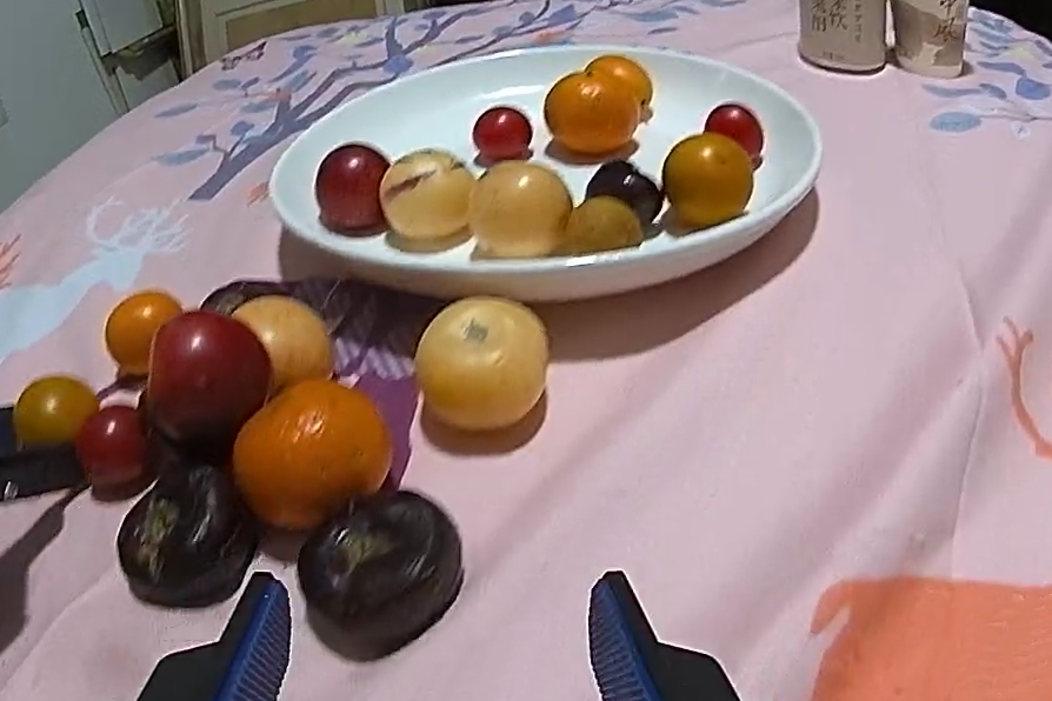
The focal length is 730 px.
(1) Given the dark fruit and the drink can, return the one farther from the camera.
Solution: The drink can
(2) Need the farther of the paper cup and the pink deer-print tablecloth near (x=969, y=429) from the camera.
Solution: The paper cup
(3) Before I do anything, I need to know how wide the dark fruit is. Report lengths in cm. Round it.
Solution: 4 centimetres
